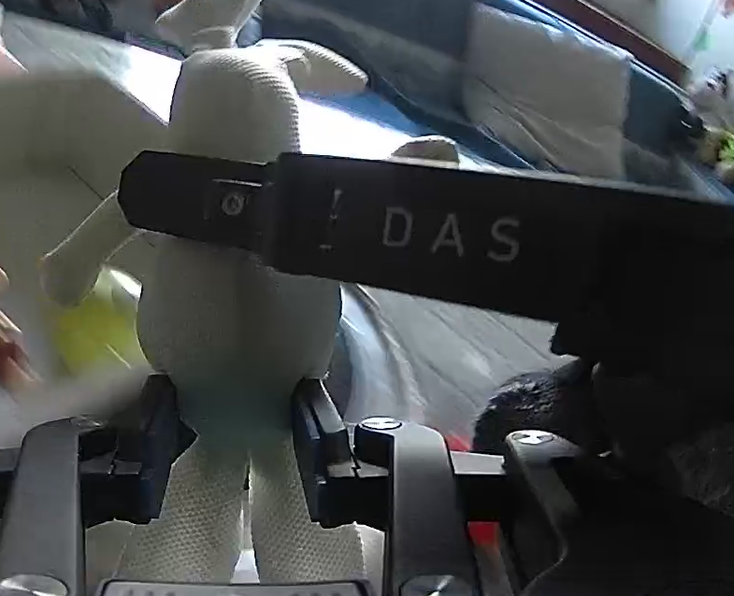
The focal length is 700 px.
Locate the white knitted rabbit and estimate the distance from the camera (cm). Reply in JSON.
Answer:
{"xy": [242, 289], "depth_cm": 12.6}

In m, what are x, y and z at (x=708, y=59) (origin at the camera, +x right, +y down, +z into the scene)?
(1.333, -0.845, 2.305)

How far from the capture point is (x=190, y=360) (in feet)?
0.43

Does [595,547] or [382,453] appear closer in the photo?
[595,547]

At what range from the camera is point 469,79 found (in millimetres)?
1917

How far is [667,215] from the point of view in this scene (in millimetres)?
74

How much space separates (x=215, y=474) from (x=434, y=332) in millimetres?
313

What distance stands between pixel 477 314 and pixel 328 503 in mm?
392

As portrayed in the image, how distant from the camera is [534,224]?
76mm

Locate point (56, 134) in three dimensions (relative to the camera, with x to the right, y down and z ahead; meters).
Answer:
(-0.180, -0.095, 0.370)

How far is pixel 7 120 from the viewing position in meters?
0.33

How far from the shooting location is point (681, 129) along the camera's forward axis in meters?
2.21

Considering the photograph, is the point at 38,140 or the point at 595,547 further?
the point at 38,140

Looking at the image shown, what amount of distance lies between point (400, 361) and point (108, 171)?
7.94 inches

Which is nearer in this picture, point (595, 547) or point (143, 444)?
point (595, 547)

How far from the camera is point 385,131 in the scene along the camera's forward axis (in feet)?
2.17

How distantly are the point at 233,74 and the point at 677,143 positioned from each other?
7.921 feet

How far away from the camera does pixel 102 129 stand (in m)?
0.37
